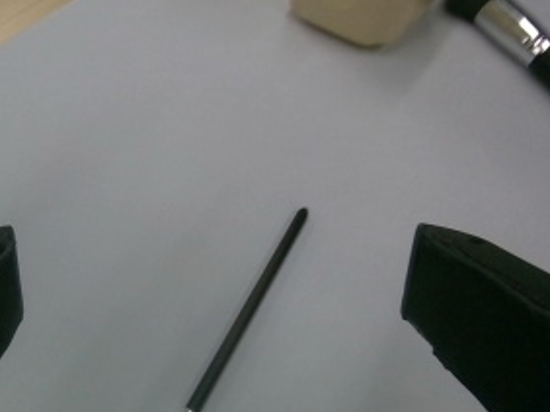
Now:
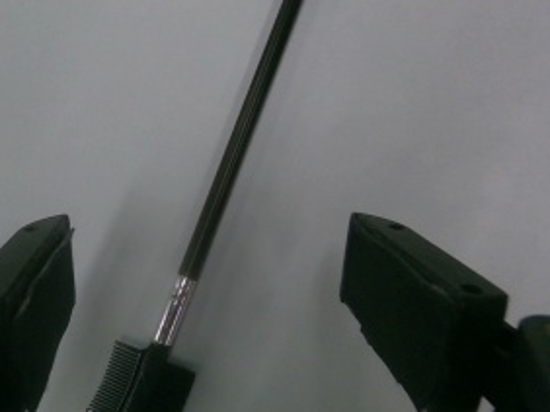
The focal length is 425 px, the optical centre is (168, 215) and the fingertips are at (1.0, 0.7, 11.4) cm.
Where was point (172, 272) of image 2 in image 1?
[180, 407]
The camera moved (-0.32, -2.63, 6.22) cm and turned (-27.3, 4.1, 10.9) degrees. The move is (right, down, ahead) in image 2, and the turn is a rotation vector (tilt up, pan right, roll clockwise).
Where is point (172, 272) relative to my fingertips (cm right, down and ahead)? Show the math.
In image 1: (180, 407)
Lens distortion: small
Corrected for the turn = (180, 407) rotated by (27.3, -4.1, -10.9) degrees = (164, 191)
Parallax in y = 191 - 272 = -81 px
Pixels from centre = 191 - 215 = -24 px
Depth = (focal length × move down - pixels from centre × move ahead) / parallax = (425 × (-2.63) - (-24) × 6.22) / (-81) = (-1117.75 - (-149.28)) / (-81) = -968.47 / (-81) = 12.0 cm
Right of the camera = (x - centre x) × depth / focal length = (172 - 168) × 12.0 / 425 = 0.1 cm
Down from the camera = (y - centre y) × depth / focal length = (272 - 215) × 12.0 / 425 = 1.6 cm
Offset = (right, down, depth) - fingertips = (0.1, 1.6, 12.0) - (1.0, 0.7, 11.4) = (-0.9, 0.9, 0.6) cm
If I closed now, would that point be between the fingertips? maybe
